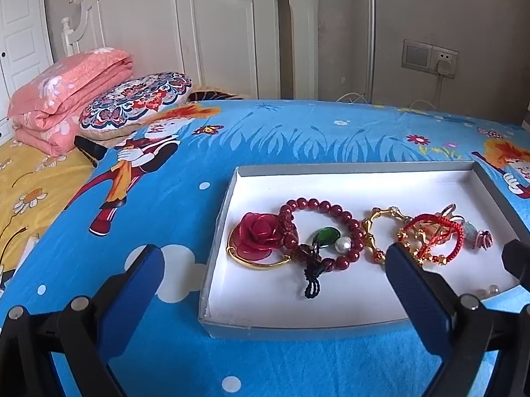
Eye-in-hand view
(1) Sharing only one half of the picture, right or left, which half would mostly leave out the blue cloth at x=346, y=392?
Solution: left
(2) Panning which way, right or left, would bring the blue cloth at x=346, y=392 through the centre of the view before it exits?
Solution: right
